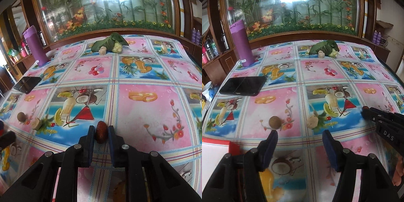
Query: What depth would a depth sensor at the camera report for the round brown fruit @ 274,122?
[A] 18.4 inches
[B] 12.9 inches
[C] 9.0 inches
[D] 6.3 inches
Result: D
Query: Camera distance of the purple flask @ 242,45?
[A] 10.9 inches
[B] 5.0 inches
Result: A
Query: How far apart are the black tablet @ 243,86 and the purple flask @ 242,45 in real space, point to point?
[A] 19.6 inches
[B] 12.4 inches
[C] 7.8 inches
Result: C
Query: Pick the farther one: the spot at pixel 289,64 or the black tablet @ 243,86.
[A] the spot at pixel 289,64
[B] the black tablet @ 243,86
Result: A
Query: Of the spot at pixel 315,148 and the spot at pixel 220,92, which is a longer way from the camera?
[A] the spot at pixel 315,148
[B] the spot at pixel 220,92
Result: B
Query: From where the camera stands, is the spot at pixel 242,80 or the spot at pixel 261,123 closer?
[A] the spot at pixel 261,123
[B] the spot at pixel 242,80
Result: A
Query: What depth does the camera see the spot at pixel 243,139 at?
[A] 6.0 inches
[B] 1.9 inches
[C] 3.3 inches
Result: A
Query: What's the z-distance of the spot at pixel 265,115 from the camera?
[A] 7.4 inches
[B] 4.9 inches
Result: A
